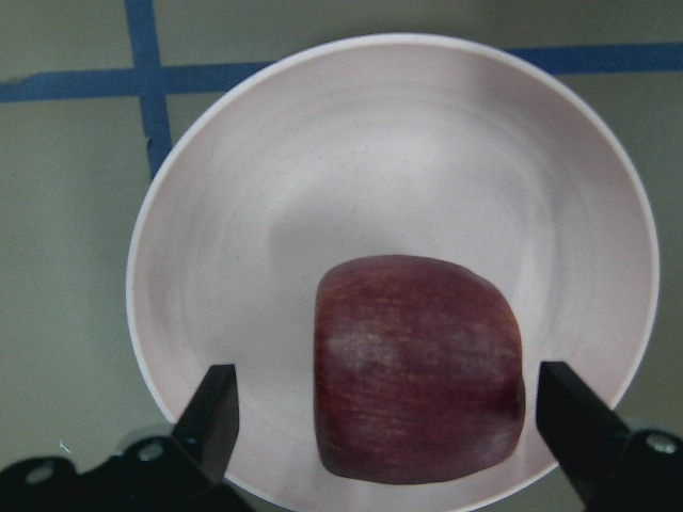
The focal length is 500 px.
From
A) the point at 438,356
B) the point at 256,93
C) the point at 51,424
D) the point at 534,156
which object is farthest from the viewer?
the point at 51,424

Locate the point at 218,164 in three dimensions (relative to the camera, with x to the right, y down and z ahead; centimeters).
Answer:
(-4.7, -3.2, 17.8)

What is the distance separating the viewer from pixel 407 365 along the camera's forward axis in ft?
0.46

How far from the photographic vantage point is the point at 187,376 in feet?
0.68

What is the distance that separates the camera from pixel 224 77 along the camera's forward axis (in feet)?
0.61

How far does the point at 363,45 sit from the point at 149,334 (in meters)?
0.13

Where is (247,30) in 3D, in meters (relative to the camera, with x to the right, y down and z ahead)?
(-0.037, -0.081, 0.180)

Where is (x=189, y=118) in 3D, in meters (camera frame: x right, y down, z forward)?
(-0.061, -0.051, 0.190)

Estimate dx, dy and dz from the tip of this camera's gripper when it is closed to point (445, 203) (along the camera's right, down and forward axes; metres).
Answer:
(0.026, -0.059, 0.039)

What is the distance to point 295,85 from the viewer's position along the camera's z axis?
0.544 ft

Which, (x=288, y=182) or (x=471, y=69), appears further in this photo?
(x=288, y=182)

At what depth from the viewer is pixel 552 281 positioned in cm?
20.7

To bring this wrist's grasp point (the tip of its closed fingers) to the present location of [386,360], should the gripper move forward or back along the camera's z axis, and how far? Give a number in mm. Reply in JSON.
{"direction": "back", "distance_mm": 20}

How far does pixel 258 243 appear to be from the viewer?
0.660 ft

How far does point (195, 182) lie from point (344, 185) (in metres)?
0.06

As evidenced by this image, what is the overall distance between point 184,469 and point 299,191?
0.397 ft

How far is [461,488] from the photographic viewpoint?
0.22 metres

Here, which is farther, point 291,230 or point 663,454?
point 291,230

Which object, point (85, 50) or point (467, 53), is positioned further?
point (85, 50)

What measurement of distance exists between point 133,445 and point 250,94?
11.1 centimetres

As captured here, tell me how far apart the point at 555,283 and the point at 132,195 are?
175 millimetres

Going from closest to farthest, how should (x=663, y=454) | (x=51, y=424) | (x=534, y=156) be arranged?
(x=663, y=454), (x=534, y=156), (x=51, y=424)

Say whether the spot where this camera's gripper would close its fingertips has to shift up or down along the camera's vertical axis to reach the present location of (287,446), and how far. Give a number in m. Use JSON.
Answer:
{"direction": "down", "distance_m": 0.048}

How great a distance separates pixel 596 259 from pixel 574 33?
8.5cm

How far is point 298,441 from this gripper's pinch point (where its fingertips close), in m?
0.09

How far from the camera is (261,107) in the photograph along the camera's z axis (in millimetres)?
168

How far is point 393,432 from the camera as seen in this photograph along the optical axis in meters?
0.14
